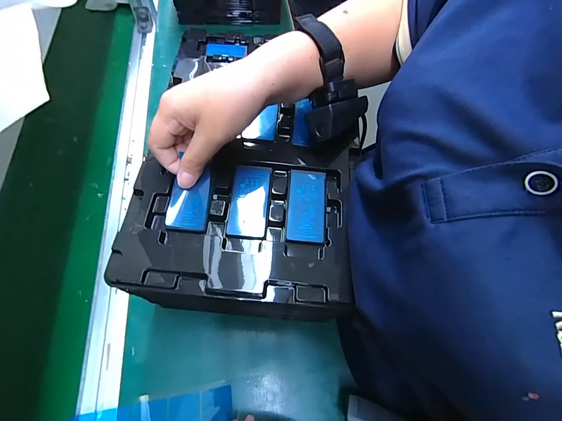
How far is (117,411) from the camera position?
32.3 centimetres

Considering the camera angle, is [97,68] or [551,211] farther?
[97,68]

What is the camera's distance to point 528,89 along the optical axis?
0.484 ft

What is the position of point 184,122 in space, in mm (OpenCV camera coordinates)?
(-80, -74, 245)

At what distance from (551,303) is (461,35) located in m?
0.148

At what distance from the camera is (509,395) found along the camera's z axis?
128mm

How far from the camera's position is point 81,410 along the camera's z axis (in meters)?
0.326

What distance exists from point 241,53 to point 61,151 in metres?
0.371

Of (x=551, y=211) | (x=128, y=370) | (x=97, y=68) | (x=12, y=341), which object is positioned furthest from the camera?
(x=97, y=68)

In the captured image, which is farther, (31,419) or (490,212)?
(31,419)

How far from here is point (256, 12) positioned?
639 millimetres

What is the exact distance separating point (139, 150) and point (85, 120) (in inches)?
4.36

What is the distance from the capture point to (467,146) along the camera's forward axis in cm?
16.1

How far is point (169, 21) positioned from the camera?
65.3 cm

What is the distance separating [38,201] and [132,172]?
0.148 meters

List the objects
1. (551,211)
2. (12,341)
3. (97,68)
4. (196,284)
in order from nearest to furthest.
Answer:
(551,211) → (196,284) → (12,341) → (97,68)

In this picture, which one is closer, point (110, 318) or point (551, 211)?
point (551, 211)

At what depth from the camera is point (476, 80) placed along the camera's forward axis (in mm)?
159

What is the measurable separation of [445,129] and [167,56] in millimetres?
598

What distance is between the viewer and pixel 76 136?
0.488 m

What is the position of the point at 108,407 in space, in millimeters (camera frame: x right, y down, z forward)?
(-191, 219, 325)

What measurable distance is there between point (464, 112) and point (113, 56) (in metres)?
0.657

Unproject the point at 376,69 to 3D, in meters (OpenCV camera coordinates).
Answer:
(0.095, -0.141, 0.293)
